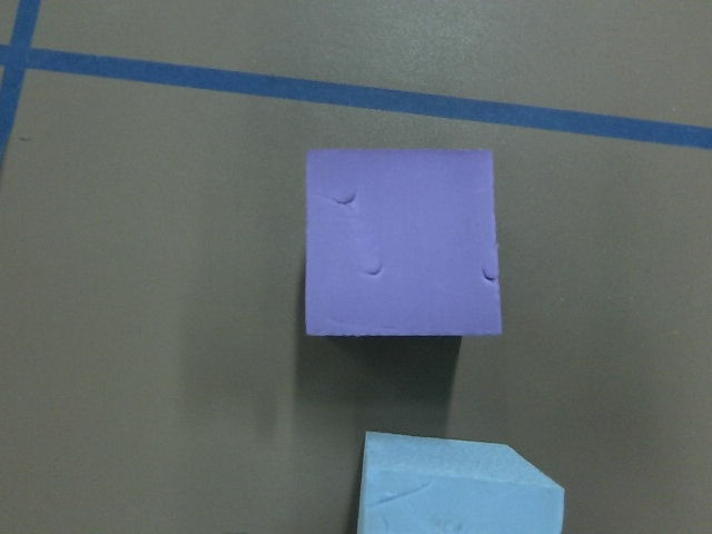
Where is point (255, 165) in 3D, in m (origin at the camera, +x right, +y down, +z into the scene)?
(-0.046, -0.045, 0.233)

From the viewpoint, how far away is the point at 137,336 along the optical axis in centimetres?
22.3

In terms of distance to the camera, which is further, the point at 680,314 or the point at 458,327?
the point at 680,314

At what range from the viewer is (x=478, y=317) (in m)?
0.164

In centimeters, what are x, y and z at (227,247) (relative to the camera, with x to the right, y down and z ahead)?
(-5.7, -0.8, 22.9)

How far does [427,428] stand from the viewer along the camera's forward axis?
0.219 meters

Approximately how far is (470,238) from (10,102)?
219 mm

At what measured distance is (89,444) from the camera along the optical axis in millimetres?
218

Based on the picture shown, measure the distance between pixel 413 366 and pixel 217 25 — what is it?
18.2 centimetres

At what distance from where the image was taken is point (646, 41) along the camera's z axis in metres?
0.241

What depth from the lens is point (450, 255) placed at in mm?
166

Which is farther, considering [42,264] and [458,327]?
[42,264]

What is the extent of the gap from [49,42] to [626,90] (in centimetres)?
27.2

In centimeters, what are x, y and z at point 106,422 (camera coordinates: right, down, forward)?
(-10.7, 6.7, 21.9)

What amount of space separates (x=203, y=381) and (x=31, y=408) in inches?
2.92

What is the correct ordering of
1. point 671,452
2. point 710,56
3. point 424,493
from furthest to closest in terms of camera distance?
point 710,56 > point 671,452 > point 424,493

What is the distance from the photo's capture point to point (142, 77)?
9.39 inches

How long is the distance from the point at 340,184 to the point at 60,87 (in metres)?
0.159

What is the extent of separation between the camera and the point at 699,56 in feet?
0.790

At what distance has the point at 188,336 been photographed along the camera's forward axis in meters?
0.223

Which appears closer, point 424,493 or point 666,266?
point 424,493

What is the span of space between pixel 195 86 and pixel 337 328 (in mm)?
145

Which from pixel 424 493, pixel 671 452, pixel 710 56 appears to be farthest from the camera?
pixel 710 56
